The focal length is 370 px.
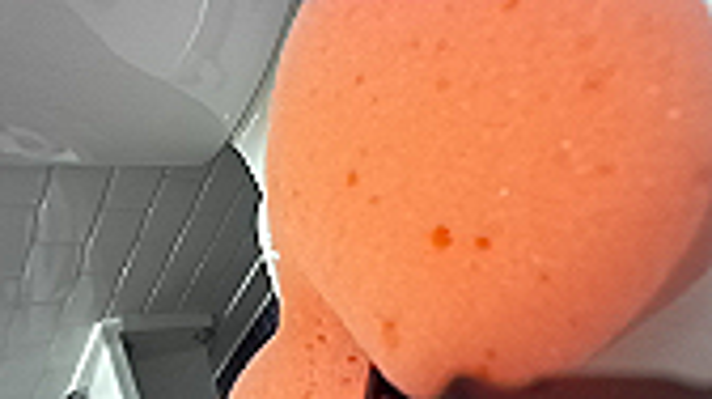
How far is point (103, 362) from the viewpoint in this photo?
0.77 meters

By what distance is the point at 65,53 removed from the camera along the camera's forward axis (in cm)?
32.0

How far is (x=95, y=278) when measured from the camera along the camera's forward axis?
2.342ft

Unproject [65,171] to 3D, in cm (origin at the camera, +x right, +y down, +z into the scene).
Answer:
(-42.2, -4.7, 55.3)

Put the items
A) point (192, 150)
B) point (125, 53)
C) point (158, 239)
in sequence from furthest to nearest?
point (158, 239) → point (192, 150) → point (125, 53)

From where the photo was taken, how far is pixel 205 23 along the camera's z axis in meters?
0.36

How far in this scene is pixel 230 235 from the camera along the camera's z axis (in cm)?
85.4

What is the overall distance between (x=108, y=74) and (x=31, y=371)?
77.3 centimetres

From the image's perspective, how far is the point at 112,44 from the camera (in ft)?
1.10

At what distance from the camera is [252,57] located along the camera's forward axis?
1.316 ft

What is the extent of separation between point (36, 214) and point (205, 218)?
279mm

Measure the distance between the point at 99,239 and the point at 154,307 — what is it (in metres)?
0.27

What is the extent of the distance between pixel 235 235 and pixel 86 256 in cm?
28.8

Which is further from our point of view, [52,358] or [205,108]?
[52,358]

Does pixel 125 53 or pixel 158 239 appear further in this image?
pixel 158 239

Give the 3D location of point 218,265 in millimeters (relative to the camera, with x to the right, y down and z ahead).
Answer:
(-310, 151, 897)

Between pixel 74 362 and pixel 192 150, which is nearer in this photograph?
pixel 192 150

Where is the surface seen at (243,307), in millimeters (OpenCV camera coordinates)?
(-299, 307, 1083)

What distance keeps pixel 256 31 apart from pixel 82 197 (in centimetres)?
42.5

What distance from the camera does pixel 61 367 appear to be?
0.81 m

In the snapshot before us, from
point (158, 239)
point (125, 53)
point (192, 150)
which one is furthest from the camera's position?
point (158, 239)

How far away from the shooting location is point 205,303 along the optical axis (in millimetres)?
966

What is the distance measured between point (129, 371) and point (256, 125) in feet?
2.08
